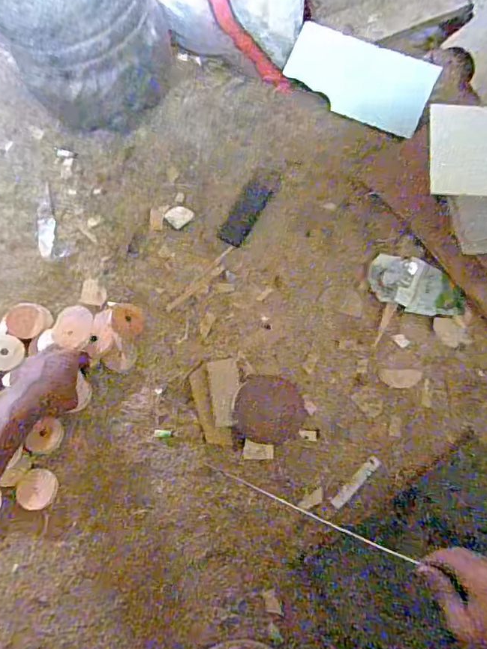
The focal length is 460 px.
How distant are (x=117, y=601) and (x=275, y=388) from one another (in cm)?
33.1

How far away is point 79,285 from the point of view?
2.413 feet

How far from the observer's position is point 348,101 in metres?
0.78

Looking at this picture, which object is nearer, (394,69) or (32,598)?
(32,598)

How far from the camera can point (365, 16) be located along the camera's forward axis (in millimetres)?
787

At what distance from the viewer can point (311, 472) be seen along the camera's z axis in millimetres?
596

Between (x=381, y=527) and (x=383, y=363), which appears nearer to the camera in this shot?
(x=381, y=527)

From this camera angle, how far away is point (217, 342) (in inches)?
26.25

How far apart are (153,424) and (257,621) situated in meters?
0.28

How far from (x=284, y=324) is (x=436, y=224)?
26.7cm

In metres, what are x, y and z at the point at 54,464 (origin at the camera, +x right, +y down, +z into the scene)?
(-0.250, 0.190, 0.614)

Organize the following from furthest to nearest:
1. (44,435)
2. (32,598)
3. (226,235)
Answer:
(226,235) → (44,435) → (32,598)

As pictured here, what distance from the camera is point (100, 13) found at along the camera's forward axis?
0.65 m

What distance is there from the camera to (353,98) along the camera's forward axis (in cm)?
78.0

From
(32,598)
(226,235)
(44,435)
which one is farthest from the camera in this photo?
(226,235)

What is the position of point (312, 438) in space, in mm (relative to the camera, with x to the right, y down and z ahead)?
(96, 157, 607)

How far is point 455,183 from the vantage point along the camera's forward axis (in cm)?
67.1

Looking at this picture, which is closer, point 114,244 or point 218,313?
point 218,313

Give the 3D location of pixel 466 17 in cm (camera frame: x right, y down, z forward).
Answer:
(35.9, -48.6, 74.5)

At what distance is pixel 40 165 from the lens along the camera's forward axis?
830 millimetres

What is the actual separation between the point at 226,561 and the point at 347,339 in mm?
338

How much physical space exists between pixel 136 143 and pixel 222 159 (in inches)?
6.12

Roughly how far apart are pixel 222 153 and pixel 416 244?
1.161 feet
